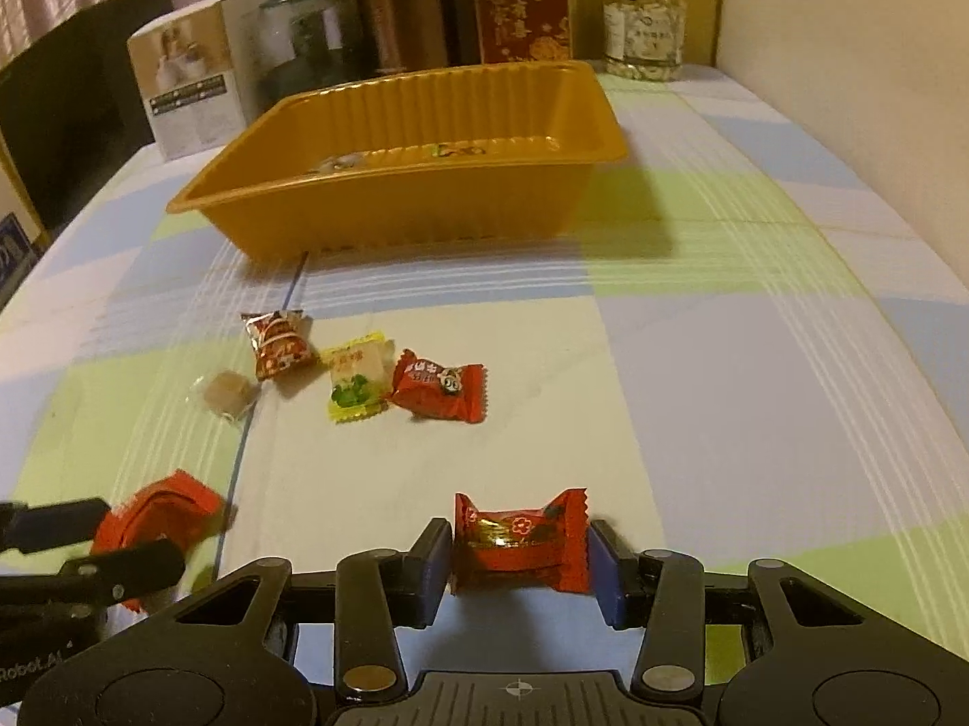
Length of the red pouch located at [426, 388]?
Approx. 1.5 inches.
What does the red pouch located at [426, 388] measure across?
Approx. 0.8 inches.
